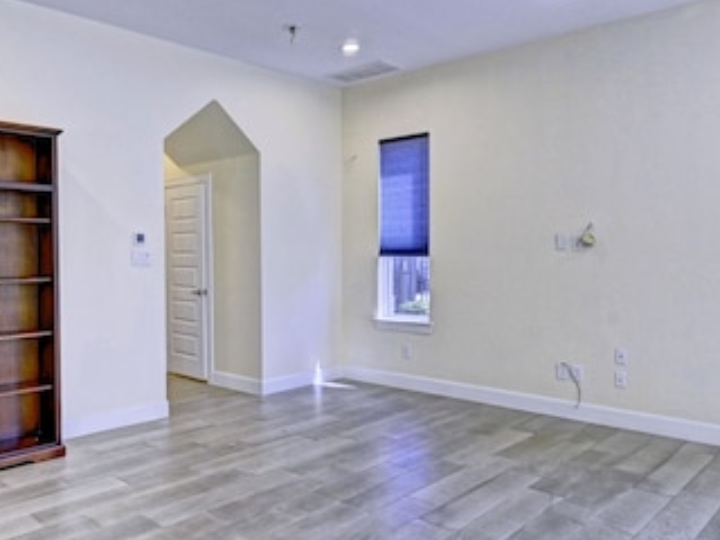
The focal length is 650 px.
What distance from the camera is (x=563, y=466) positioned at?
13.4 ft

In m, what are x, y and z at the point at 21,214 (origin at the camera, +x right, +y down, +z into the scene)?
(-2.18, -0.36, 3.92)

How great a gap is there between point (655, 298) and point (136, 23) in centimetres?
406

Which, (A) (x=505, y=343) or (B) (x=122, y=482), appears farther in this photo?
(A) (x=505, y=343)

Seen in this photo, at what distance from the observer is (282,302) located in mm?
5936

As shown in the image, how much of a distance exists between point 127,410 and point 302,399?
157 centimetres

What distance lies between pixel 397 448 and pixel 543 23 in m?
3.13

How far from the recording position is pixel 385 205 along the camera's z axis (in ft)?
20.5

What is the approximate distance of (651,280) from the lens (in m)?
4.88

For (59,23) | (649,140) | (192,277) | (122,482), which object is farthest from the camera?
(192,277)

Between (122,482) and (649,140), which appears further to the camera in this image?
(649,140)

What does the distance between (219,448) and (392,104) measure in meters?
3.53

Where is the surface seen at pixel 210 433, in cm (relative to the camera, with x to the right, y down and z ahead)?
(-107, 115, 449)

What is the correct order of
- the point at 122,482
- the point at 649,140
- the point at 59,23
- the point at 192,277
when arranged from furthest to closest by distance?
the point at 192,277 > the point at 649,140 > the point at 59,23 > the point at 122,482

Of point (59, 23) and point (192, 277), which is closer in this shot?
point (59, 23)

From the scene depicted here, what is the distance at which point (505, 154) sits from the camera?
18.0 ft

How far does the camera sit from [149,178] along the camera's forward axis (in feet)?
15.5

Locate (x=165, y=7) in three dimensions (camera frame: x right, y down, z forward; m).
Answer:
(-1.28, -1.72, 4.14)

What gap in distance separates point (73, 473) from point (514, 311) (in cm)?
353

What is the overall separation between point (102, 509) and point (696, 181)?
418 cm

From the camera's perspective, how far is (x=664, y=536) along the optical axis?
10.4 ft

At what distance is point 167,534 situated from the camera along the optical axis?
2.86 meters

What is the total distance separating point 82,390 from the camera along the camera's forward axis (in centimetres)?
430
